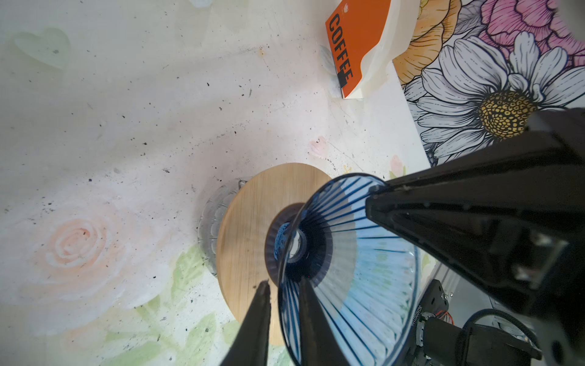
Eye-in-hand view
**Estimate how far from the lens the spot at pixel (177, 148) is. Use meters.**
0.217 meters

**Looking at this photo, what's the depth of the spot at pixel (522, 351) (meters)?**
0.257 meters

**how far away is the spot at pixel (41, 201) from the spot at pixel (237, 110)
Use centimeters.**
18.9 centimeters

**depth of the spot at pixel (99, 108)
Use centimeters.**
18.8 centimeters

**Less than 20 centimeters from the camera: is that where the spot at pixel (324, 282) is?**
yep

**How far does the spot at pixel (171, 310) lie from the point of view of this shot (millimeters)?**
199 millimeters

